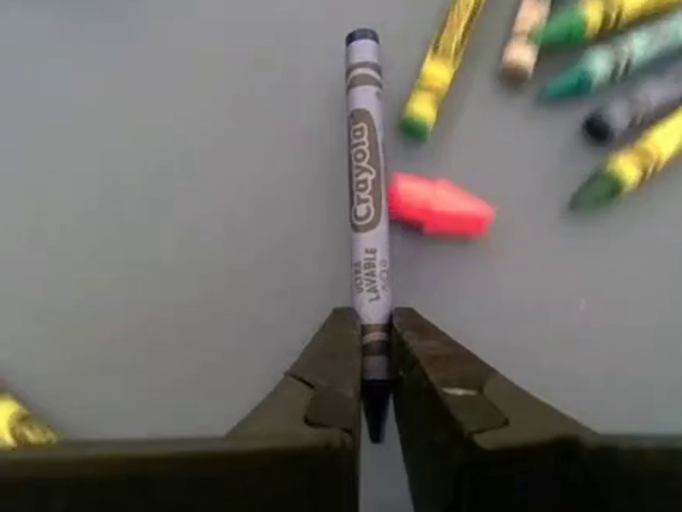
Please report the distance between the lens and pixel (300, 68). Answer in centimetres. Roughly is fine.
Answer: 14 cm
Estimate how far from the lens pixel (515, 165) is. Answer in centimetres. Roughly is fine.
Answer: 13 cm
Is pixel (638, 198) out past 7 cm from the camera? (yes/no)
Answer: yes
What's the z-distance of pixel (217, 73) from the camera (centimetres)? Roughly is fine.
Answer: 14 cm
